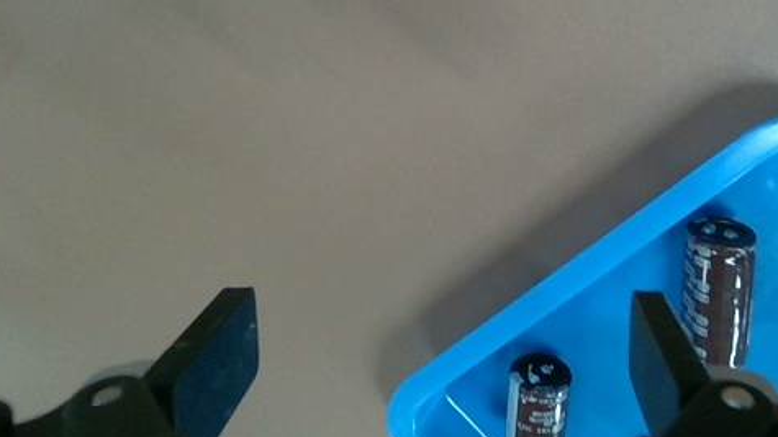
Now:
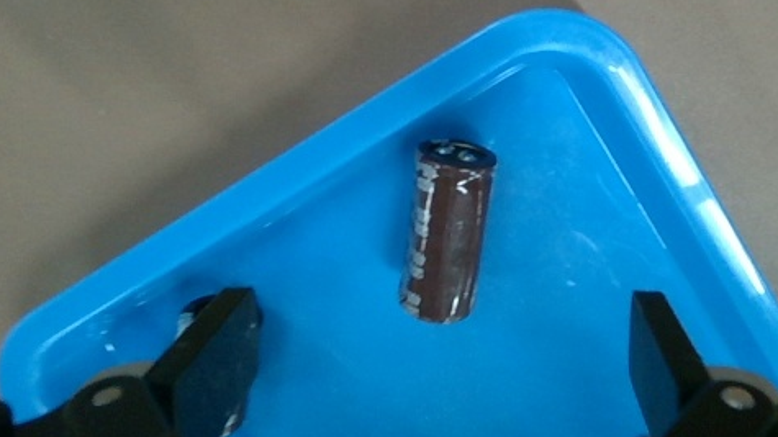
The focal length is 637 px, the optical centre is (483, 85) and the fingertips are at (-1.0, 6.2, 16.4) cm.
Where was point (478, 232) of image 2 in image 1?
[748, 295]
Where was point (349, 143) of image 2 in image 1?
[640, 238]
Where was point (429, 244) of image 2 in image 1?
[710, 309]
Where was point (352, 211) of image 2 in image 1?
[631, 282]
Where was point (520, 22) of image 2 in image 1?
[773, 132]
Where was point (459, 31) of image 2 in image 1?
[714, 142]
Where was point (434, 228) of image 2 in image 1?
[713, 296]
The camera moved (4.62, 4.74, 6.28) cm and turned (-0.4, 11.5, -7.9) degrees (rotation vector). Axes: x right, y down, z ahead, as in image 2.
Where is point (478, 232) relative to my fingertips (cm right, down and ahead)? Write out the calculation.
Same point in image 1: (748, 295)
Lens distortion: small
With the camera's turn undone = (748, 295) rotated by (0.4, -11.5, 7.9) degrees = (579, 303)
Shift in x = 579 - 478 = 101 px
Pixels from centre = 579 - 483 = 96 px
Depth = (focal length · move right - pixels from centre · move ahead) / shift = (637 · 4.62 - 96 · 6.28) / 101 = (2942.94 - 602.88) / 101 = 2340.06 / 101 = 23.2 cm
Right of the camera = (x - centre x) · depth / focal length = (478 - 483) · 23.2 / 637 = -0.2 cm
Down from the camera = (y - centre y) · depth / focal length = (232 - 85) · 23.2 / 637 = 5.4 cm
Offset = (right, down, depth) - fingertips = (-0.2, 5.4, 23.2) - (-1.0, 6.2, 16.4) = (0.8, -0.8, 6.8) cm
Would the fingertips close on that exact spot? no
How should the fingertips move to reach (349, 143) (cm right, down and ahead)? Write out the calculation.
Same point in image 1: (640, 238)
Lens distortion: small
With the camera's turn undone = (640, 238) rotated by (0.4, -11.5, 7.9) degrees = (488, 240)
Shift in x = 488 - 349 = 139 px
Pixels from centre = 488 - 483 = 5 px
Depth = (focal length · move right - pixels from centre · move ahead) / shift = (637 · 4.62 - 5 · 6.28) / 139 = (2942.94 - 31.4) / 139 = 2911.54 / 139 = 20.9 cm
Right of the camera = (x - centre x) · depth / focal length = (349 - 483) · 20.9 / 637 = -4.4 cm
Down from the camera = (y - centre y) · depth / focal length = (143 - 85) · 20.9 / 637 = 1.9 cm
Offset = (right, down, depth) - fingertips = (-4.4, 1.9, 20.9) - (-1.0, 6.2, 16.4) = (-3.4, -4.3, 4.5) cm
Would the fingertips close on that exact spot? no
